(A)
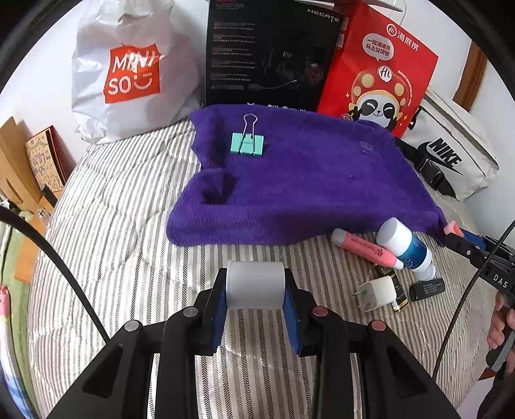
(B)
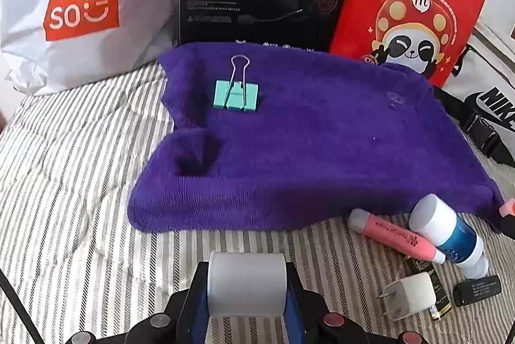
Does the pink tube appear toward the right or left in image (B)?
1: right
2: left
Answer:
1
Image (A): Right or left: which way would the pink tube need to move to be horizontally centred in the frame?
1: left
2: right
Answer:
1
